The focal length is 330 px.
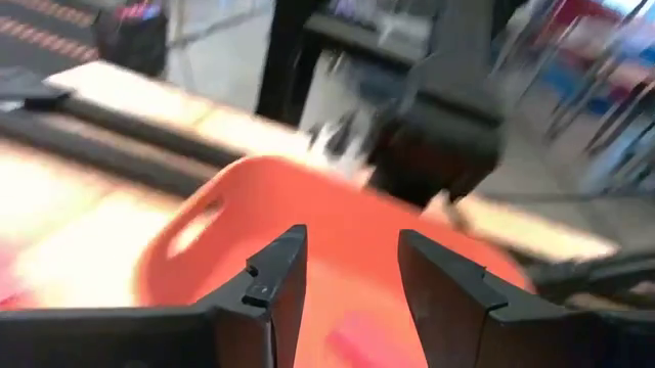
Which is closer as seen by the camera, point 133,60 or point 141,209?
point 141,209

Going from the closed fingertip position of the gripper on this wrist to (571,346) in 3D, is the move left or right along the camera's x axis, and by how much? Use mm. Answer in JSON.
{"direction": "right", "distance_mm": 21}

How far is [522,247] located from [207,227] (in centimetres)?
34.1

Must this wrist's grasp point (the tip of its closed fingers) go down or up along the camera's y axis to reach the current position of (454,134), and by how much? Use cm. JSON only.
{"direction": "up", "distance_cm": 5.3}

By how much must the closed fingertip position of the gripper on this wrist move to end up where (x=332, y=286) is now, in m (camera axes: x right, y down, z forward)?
(-0.009, 0.056, 0.140)

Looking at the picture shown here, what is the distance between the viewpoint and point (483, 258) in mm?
226

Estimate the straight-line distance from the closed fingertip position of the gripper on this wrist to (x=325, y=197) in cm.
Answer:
13.0

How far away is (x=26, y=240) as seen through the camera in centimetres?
21.1

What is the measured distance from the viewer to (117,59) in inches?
68.72

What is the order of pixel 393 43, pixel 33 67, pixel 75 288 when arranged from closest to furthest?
pixel 75 288, pixel 393 43, pixel 33 67

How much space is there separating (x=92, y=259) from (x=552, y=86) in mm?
4833

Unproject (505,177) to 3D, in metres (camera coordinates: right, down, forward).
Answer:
(1.368, -0.078, 2.582)

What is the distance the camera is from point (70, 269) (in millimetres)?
205

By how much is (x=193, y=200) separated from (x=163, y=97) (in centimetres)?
28.6

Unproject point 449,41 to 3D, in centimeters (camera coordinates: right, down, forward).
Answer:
(9.2, -11.3, 25.4)

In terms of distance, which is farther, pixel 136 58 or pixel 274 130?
pixel 136 58

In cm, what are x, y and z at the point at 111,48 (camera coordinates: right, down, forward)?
(-115.0, -72.9, 171.8)

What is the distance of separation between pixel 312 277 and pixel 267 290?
19.2cm

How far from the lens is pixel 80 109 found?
30.3 centimetres

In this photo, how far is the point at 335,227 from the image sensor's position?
0.246 meters

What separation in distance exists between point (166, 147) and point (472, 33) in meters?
0.284

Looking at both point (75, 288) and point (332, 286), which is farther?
point (332, 286)

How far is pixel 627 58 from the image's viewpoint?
310.8 cm

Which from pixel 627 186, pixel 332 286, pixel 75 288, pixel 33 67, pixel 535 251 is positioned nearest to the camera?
pixel 75 288

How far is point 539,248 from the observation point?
1.278 feet

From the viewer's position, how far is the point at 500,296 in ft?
0.210

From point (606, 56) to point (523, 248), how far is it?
4124mm
